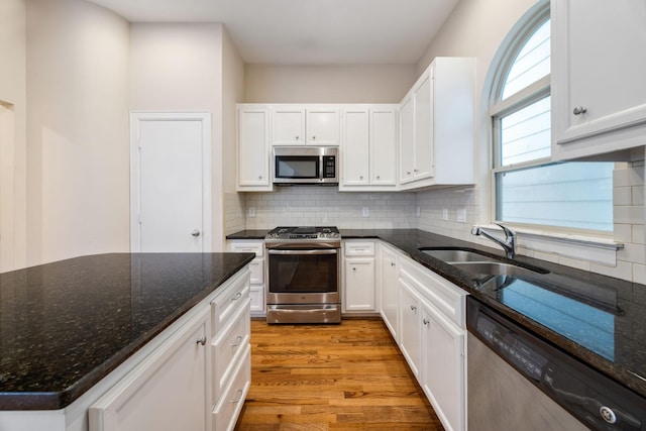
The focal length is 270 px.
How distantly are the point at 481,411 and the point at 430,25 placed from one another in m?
3.20

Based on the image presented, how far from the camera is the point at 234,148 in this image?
3.14m

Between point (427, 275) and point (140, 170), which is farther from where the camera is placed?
point (140, 170)

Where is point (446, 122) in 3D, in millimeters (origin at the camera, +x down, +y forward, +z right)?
(-742, 2168, 987)

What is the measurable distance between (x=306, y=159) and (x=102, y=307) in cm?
254

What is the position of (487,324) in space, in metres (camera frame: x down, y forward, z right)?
(0.41, 1.02, 0.62)

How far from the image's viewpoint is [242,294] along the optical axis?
1.56m

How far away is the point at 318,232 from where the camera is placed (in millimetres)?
3041

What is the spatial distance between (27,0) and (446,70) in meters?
3.58

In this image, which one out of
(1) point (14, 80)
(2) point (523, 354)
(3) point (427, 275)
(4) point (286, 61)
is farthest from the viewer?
(4) point (286, 61)

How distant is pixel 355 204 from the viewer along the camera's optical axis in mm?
3541

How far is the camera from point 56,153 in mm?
2398

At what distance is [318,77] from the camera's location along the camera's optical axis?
3525 millimetres

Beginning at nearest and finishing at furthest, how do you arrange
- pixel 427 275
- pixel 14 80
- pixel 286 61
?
1. pixel 427 275
2. pixel 14 80
3. pixel 286 61

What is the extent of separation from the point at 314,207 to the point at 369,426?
2401 mm

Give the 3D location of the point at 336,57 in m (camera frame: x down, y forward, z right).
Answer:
(-1.95, 3.33, 0.17)

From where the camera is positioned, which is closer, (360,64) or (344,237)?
(344,237)

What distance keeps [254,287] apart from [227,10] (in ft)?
8.95

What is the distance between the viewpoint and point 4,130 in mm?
2229

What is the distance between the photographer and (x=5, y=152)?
2.22 metres

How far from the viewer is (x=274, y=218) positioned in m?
3.53

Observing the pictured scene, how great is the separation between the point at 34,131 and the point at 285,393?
299cm

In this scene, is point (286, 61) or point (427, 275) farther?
point (286, 61)
